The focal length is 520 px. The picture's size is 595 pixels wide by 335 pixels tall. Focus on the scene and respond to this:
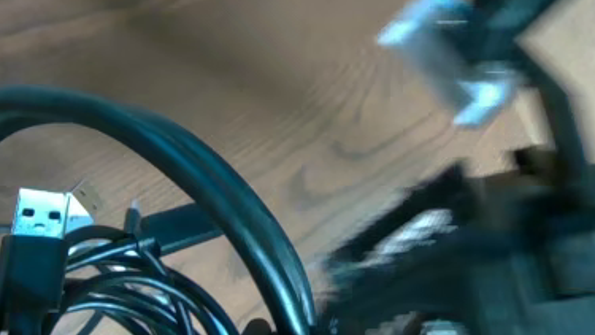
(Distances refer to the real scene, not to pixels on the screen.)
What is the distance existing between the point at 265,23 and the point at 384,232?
1.153 ft

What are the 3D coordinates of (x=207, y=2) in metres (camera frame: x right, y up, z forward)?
(-0.083, 0.151, 0.473)

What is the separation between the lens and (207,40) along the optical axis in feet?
1.51

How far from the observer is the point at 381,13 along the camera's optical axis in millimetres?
651

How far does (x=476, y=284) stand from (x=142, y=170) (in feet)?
1.06

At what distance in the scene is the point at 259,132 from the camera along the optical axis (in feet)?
1.55

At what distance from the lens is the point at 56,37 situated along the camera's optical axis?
375 millimetres

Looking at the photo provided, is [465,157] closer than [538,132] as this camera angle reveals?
Yes

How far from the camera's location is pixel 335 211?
505 millimetres

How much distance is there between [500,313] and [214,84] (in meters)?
0.38

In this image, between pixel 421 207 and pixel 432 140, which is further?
pixel 432 140

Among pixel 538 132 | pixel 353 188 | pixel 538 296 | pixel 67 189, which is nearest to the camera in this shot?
pixel 538 296

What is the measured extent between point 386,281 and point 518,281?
2.9 centimetres

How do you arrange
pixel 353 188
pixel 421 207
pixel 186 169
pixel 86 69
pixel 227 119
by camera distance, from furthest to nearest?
pixel 353 188
pixel 227 119
pixel 86 69
pixel 421 207
pixel 186 169

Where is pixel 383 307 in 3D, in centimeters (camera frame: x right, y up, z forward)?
(2.0, -3.3, 12.2)

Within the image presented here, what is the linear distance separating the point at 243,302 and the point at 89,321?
0.420 ft

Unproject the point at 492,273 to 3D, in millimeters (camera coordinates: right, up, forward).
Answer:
(41, -22, 108)

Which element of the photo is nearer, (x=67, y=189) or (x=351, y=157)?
(x=67, y=189)

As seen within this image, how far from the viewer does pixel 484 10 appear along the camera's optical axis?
14.0 cm

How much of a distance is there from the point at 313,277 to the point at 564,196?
1.164 ft

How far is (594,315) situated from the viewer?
0.365 ft

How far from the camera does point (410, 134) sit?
0.62 m

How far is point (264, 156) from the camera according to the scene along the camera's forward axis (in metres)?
0.47
